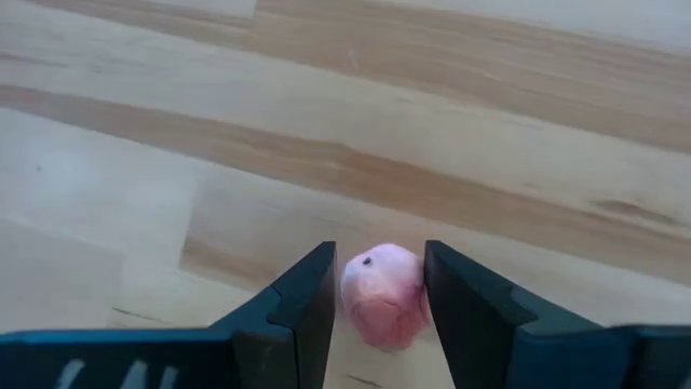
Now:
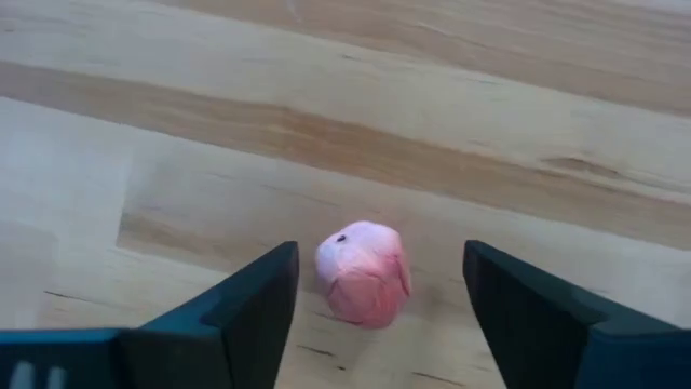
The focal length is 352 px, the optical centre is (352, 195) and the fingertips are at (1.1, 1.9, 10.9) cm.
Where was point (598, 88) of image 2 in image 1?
[651, 135]
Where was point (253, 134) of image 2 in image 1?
[308, 169]
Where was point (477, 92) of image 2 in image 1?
[526, 136]
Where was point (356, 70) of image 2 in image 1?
[410, 113]
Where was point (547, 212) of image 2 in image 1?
[597, 255]
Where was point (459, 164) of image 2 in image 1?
[505, 204]
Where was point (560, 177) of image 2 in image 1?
[611, 221]
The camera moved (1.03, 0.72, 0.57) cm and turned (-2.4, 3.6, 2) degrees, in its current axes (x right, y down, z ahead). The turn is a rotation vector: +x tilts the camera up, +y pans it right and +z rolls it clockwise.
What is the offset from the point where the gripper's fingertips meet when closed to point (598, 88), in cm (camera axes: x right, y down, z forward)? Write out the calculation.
Match in image 1: (651, 135)
Lens distortion: small
Corrected for the turn = (651, 135) rotated by (2.4, -3.6, -2) degrees = (615, 113)
Shift in y = 113 − 88 = 25 px
Pixels from centre = 113 − 195 = -82 px
Depth = (focal length × move down − pixels from centre × move ahead) / shift = (352 × 0.72 − (-82) × 0.57) / 25 = (253.44 − (-46.74)) / 25 = 300.18 / 25 = 12.0 cm
Right of the camera = (x − centre x) × depth / focal length = (598 − 352) × 12.0 / 352 = 8.4 cm
Down from the camera = (y − centre y) × depth / focal length = (88 − 195) × 12.0 / 352 = -3.6 cm
Offset = (right, down, depth) − fingertips = (8.4, -3.6, 12.0) − (1.1, 1.9, 10.9) = (7.3, -5.5, 1.1) cm
Is that point where the fingertips would close? no
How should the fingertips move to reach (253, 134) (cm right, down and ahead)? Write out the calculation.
Match in image 1: (308, 169)
Lens distortion: small
Corrected for the turn = (308, 169) rotated by (2.4, -3.6, -2) degrees = (284, 156)
Shift in x = 284 − 253 = 31 px
Pixels from centre = 284 − 352 = -68 px
Depth = (focal length × move right − pixels from centre × move ahead) / shift = (352 × 1.03 − (-68) × 0.57) / 31 = (362.56 − (-38.76)) / 31 = 401.32 / 31 = 12.9 cm
Right of the camera = (x − centre x) × depth / focal length = (253 − 352) × 12.9 / 352 = -3.6 cm
Down from the camera = (y − centre y) × depth / focal length = (134 − 195) × 12.9 / 352 = -2.2 cm
Offset = (right, down, depth) − fingertips = (-3.6, -2.2, 12.9) − (1.1, 1.9, 10.9) = (-4.7, -4.1, 2.0) cm
Is that point where the fingertips would close? no
